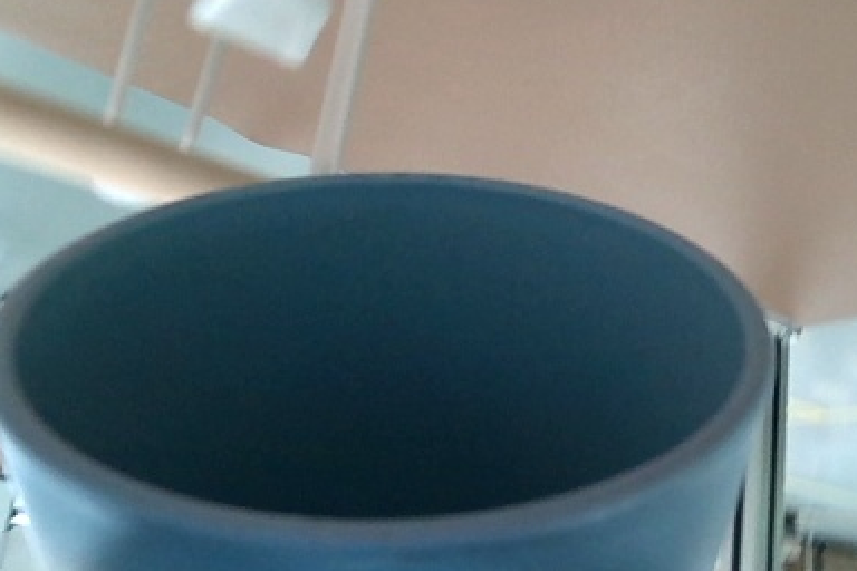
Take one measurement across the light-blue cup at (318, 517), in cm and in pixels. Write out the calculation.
Real span ≈ 6.6 cm
Edges: (30, 517), (728, 517)
Span in the image = 728 − 30 = 698 px
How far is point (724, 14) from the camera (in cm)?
35.6
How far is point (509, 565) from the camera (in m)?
0.070
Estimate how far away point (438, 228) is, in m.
0.122
